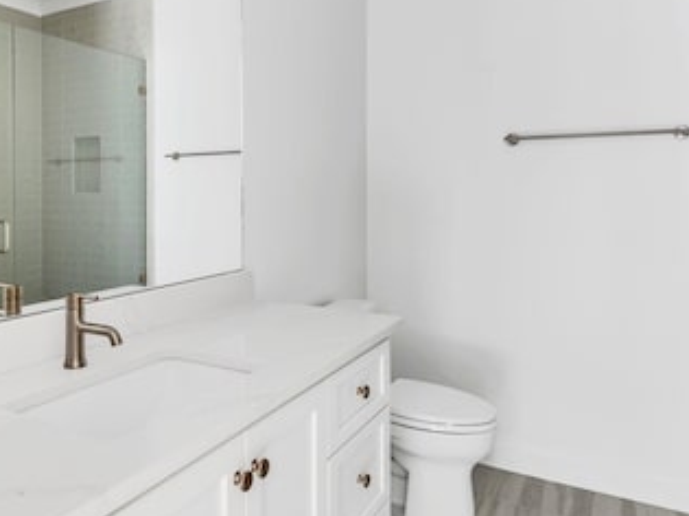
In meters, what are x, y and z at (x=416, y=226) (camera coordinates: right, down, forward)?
(0.31, -0.16, 2.72)

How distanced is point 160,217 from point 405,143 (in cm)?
138

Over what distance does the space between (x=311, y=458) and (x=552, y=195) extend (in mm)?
1615

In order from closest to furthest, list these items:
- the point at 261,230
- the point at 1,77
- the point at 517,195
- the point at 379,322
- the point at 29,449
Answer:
the point at 29,449 → the point at 1,77 → the point at 379,322 → the point at 261,230 → the point at 517,195

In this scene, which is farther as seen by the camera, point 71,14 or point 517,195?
point 517,195

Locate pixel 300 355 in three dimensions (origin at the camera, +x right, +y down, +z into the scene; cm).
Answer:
(-10, 20, 133)

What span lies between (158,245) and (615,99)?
1771 millimetres

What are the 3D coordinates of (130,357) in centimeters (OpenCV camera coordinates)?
(-47, 21, 128)

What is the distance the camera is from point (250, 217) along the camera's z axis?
6.37ft

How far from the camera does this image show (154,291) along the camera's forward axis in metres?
1.55

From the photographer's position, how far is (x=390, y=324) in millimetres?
1650

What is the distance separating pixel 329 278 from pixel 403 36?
44.8 inches

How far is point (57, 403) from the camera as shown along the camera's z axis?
1088 mm

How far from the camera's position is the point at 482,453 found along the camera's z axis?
6.80 ft

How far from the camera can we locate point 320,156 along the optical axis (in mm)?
2369

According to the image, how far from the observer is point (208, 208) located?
178 cm

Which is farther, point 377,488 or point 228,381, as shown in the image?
point 377,488

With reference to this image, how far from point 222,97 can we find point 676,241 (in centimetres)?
170

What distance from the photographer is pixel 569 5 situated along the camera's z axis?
233cm

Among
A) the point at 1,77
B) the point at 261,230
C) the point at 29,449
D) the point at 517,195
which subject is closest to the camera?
the point at 29,449

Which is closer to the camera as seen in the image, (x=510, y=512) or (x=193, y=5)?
(x=193, y=5)

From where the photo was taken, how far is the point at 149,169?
5.27ft

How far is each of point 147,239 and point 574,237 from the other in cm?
166
